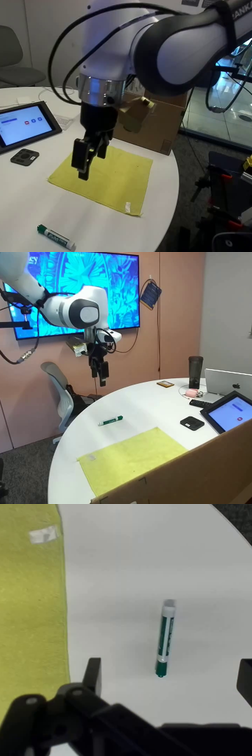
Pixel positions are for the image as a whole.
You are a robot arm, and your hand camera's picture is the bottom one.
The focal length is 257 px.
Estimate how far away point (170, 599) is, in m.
0.402
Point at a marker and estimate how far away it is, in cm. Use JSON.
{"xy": [165, 638], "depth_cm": 42.0}
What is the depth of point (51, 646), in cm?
40.3
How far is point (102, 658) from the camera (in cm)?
42.2
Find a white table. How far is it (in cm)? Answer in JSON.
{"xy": [222, 616], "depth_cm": 42.1}
